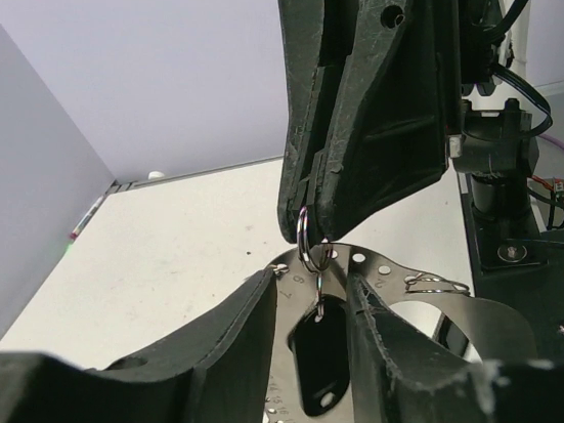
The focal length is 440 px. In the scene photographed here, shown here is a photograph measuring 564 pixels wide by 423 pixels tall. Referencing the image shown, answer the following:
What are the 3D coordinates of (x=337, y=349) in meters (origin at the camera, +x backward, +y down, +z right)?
(-0.148, 0.047, 0.019)

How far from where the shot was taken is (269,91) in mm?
833

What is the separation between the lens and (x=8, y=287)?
789 millimetres

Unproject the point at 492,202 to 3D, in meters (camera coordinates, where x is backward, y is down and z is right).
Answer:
(-0.489, -0.011, 0.242)

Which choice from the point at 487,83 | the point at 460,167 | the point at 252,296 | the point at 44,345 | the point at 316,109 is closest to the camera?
the point at 252,296

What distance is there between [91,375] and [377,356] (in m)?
0.05

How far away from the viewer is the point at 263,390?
0.12m

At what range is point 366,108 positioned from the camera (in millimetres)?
142

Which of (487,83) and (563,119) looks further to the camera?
(563,119)

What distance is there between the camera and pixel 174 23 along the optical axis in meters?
0.79

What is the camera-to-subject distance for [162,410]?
0.162 feet

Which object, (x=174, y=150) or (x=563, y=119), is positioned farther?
(x=174, y=150)

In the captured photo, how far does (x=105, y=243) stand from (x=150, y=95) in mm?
295

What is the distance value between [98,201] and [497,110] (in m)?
0.84

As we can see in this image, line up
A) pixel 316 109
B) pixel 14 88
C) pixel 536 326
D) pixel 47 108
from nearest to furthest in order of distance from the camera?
pixel 316 109 < pixel 536 326 < pixel 14 88 < pixel 47 108

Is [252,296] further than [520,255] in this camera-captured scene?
No

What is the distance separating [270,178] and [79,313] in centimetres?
37.1

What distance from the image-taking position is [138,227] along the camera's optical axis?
82.9 centimetres

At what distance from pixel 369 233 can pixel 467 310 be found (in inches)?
17.65

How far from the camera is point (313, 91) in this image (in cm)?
15.5

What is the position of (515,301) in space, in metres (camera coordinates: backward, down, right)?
(-0.429, 0.092, 0.239)

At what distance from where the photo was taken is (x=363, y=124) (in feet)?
0.46

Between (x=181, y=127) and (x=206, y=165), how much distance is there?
0.316 feet
